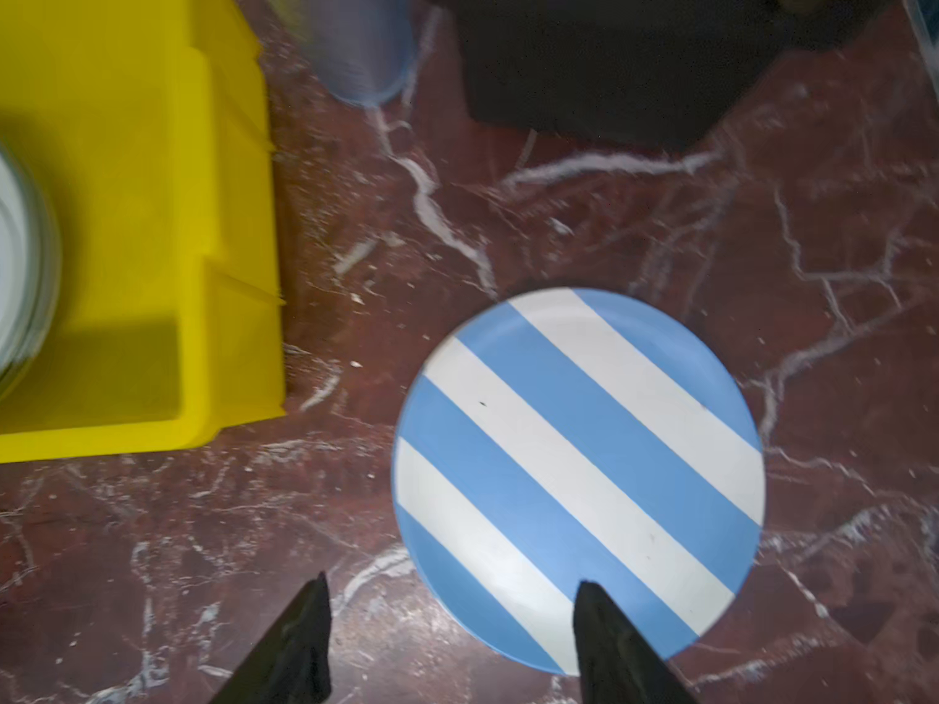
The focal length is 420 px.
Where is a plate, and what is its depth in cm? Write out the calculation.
Pixel: (579, 454)
Edges: (396, 510), (761, 447)
Size in the image = √((761 − 396)² + (510 − 447)²) = 370 px
Real size ≈ 20.7 cm
Depth = focal length × real size ÷ size in the image = 420 × 20.7 ÷ 370 = 23.5 cm
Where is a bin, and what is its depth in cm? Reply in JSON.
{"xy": [122, 94], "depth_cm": 29.4}
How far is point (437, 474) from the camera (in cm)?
25.4
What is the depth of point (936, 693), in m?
0.225
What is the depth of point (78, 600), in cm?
28.5
